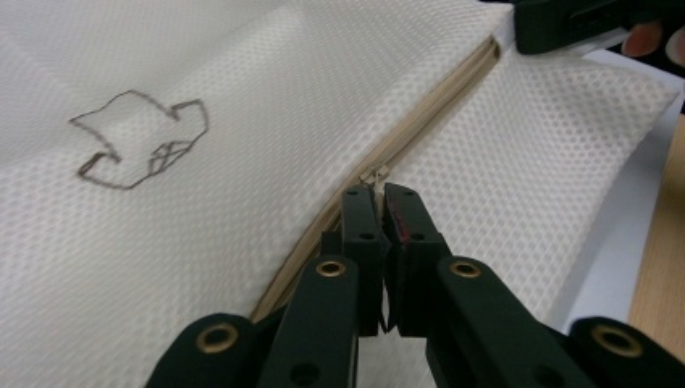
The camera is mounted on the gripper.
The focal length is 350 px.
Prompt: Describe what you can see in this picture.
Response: A dark gripper is at the zipper of a white mesh-textured fabric item with a dark outline design on it, while fingertips and another dark object show at the top right.

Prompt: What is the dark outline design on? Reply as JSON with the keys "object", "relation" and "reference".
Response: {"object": "dark outline design", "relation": "on", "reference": "white textured fabric"}

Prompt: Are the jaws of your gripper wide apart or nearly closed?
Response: The gripper's jaws are nearly closed.

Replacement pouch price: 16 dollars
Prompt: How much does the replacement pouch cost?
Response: The replacement pouch costs 16 dollars.

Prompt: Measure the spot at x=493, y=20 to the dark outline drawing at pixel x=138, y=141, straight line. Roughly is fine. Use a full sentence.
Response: The distance of the spot at x=493, y=20 from the dark outline drawing at pixel x=138, y=141 is about 0.17 m.

